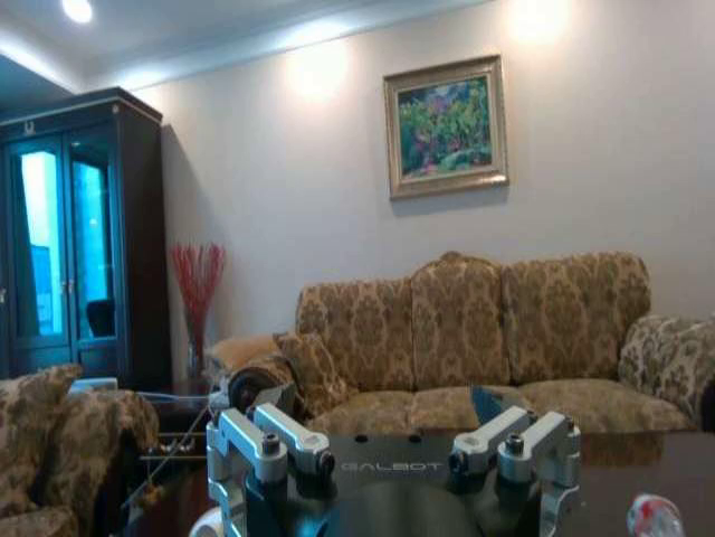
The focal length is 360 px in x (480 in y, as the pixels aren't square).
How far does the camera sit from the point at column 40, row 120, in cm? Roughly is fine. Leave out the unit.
263
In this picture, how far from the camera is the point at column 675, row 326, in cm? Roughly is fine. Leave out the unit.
162
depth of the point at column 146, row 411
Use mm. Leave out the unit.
1451
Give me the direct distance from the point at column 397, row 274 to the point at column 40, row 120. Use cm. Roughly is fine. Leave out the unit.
272
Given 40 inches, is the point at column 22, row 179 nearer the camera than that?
no
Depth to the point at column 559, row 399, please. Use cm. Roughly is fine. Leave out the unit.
161
